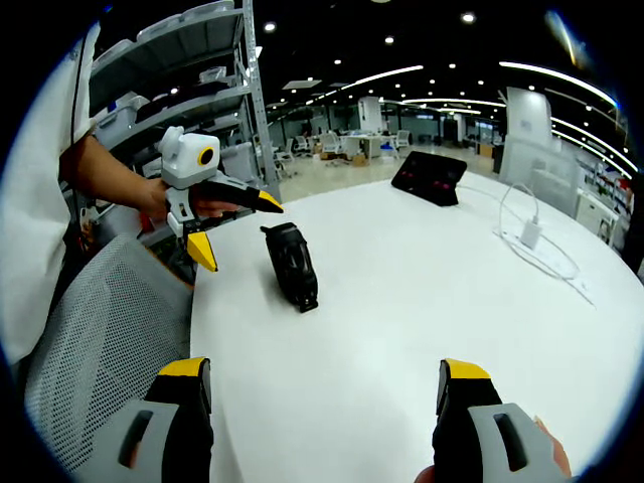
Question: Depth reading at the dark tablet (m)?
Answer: Somewhere near 0.532 m.

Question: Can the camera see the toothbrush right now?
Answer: No

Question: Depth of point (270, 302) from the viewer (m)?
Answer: 0.264 m from the camera.

